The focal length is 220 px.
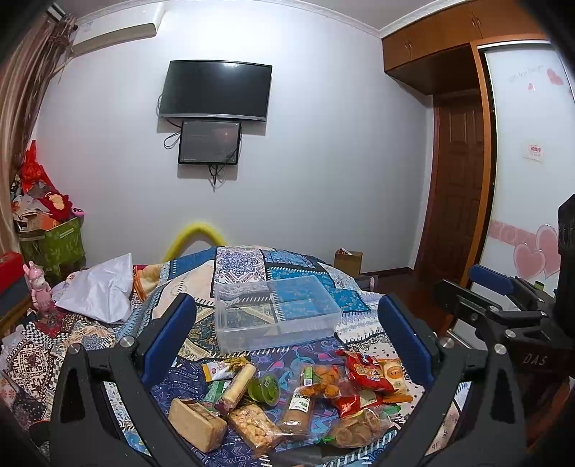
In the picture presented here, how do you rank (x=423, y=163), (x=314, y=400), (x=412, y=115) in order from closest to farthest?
(x=314, y=400) < (x=412, y=115) < (x=423, y=163)

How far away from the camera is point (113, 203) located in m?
1.199

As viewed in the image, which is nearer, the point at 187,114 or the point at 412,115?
the point at 187,114

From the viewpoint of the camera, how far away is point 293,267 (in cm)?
75.4

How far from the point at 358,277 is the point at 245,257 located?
1.086 m

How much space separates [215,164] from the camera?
4.521 feet

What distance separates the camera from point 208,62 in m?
1.084

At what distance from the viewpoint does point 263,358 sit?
14.85 inches

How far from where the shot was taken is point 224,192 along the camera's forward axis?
57.10 inches

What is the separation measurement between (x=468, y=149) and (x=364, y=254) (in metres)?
1.445

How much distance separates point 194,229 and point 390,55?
2.254 meters

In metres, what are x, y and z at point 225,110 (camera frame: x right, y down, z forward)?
(-0.401, -0.786, 1.232)

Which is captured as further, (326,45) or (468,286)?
(326,45)

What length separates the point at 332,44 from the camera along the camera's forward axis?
1.337 meters

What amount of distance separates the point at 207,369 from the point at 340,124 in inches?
68.52

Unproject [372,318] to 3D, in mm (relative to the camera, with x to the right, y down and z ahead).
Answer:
(215, 222, 505)

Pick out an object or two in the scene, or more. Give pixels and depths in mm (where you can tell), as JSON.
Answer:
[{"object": "wooden door", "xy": [456, 194], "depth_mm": 1585}, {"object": "brown cake block", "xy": [197, 423]}, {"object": "white pillow", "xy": [100, 287]}, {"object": "bed", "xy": [244, 262], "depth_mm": 720}, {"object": "clear plastic box", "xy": [276, 312]}, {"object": "green jelly cup", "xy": [266, 387], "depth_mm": 270}]

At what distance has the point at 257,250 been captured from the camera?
85.3 centimetres
